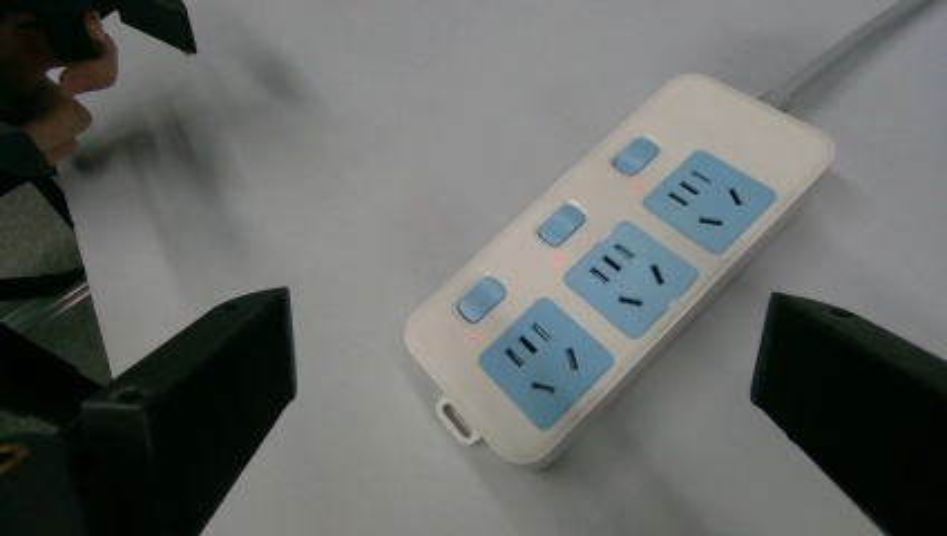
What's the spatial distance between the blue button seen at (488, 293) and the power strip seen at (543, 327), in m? 0.025 m
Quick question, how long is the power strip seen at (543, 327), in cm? 17.5 cm
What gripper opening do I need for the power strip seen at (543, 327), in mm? 71 mm
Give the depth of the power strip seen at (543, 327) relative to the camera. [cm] 17.0 cm
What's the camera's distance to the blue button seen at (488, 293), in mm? 181 mm
